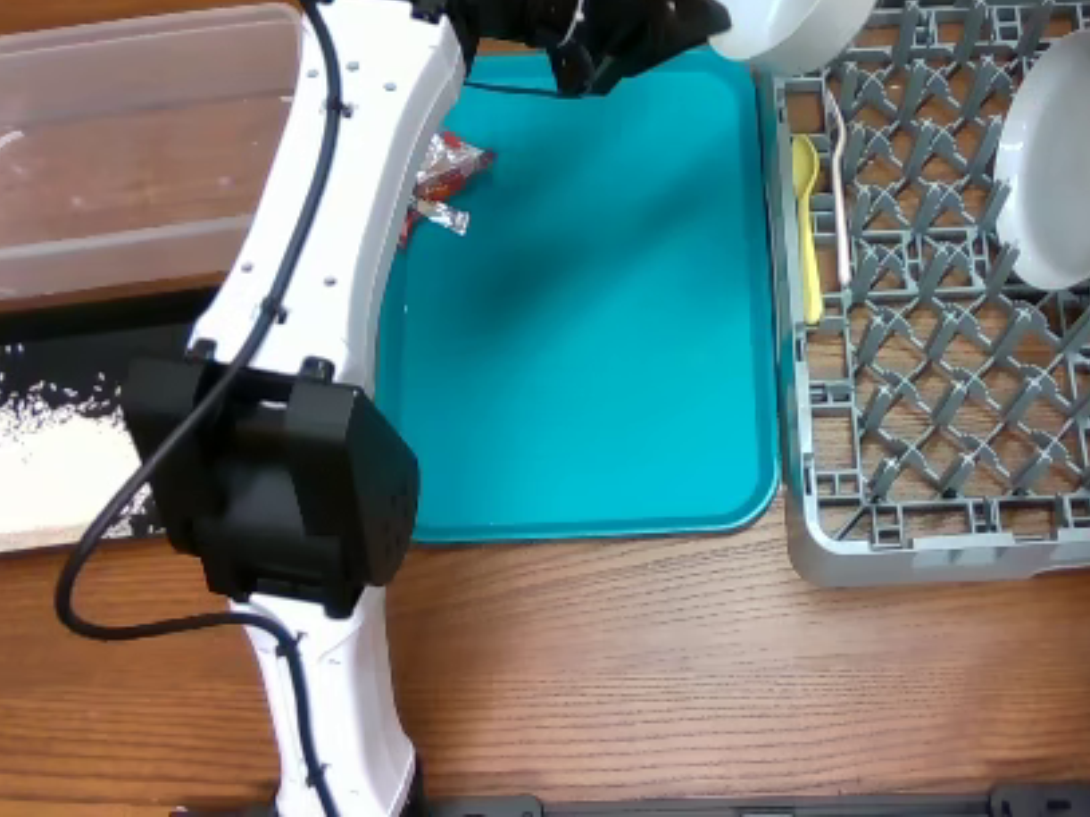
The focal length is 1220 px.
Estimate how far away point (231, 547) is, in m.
0.52
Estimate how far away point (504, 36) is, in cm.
66.3
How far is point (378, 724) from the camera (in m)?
0.65
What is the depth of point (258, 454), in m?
0.53
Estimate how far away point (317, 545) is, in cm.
51.7
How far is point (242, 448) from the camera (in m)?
0.53
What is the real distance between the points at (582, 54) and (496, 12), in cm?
11.5
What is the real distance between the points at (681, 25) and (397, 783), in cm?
45.4
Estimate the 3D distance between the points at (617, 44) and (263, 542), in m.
0.34
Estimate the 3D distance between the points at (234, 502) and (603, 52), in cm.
32.4
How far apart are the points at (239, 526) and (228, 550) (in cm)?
1.4
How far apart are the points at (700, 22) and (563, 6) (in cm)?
10.0
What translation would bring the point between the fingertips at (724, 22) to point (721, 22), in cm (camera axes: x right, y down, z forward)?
-0.2, 0.3, -1.2
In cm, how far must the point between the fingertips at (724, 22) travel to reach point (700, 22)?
3.4
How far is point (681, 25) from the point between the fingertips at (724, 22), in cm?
6.3
